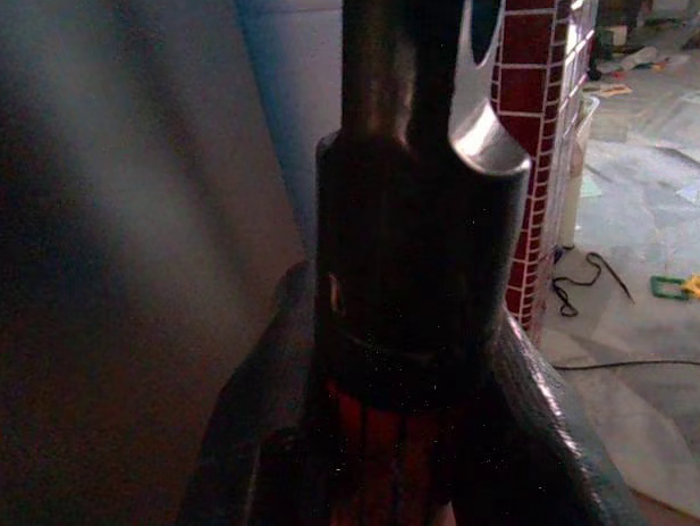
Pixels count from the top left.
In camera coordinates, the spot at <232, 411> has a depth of 0.060 m.
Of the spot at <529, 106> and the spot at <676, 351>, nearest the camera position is the spot at <529, 106>.
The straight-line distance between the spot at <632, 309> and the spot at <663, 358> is 0.135 m.
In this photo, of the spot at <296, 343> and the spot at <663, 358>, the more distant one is the spot at <663, 358>.
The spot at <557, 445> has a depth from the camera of 0.055 m.
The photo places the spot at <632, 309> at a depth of 1.006 m.
